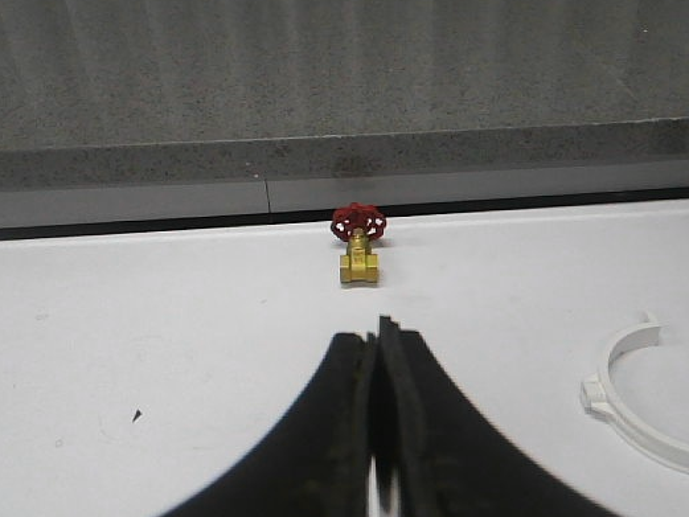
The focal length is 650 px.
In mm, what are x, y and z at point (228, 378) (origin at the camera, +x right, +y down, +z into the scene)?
(-86, 89, 490)

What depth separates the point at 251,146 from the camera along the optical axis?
590 mm

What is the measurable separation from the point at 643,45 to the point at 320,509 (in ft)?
2.607

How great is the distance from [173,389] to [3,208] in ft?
0.932

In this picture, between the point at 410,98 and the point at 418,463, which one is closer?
the point at 418,463

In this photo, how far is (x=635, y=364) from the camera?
480 mm

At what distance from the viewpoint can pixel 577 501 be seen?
6.8cm

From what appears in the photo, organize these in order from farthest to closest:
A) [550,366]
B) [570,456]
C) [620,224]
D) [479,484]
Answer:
[620,224], [550,366], [570,456], [479,484]

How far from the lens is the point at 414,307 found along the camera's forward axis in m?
0.541

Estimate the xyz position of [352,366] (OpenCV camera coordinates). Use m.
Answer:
(0.001, 0.018, 0.108)

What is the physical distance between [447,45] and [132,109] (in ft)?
1.192

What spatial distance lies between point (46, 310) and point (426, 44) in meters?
0.499

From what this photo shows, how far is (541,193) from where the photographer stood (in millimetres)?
641

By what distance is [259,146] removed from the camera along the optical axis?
590mm

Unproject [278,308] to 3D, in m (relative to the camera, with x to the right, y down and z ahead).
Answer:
(-0.055, 0.042, 0.548)

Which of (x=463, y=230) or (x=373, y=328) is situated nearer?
(x=373, y=328)

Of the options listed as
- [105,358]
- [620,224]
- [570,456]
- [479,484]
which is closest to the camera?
[479,484]

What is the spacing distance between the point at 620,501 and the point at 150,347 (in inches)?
13.81

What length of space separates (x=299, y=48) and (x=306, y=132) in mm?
225

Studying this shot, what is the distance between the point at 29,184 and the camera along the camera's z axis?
0.609m

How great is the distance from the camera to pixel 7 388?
49.4cm

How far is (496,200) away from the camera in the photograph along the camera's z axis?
644 mm

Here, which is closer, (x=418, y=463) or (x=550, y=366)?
(x=418, y=463)
